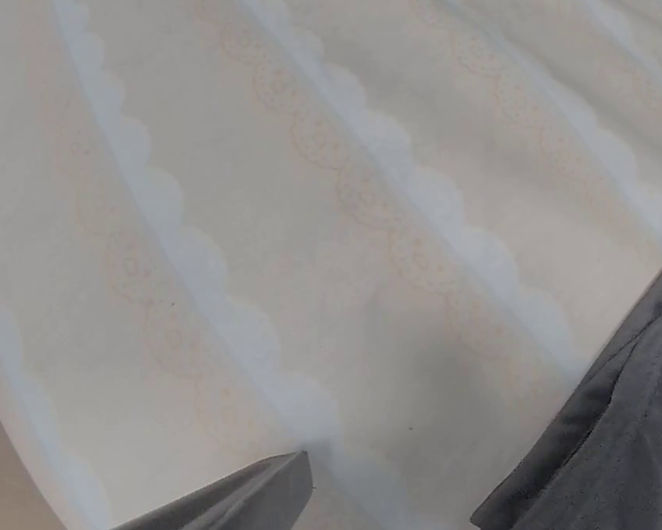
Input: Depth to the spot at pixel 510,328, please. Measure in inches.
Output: 4.9
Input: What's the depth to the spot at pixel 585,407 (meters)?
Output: 0.111
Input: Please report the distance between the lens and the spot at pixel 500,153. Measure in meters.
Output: 0.144
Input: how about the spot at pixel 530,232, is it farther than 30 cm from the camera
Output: no
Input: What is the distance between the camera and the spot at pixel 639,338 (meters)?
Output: 0.114
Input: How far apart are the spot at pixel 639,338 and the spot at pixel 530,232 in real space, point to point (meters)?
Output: 0.057
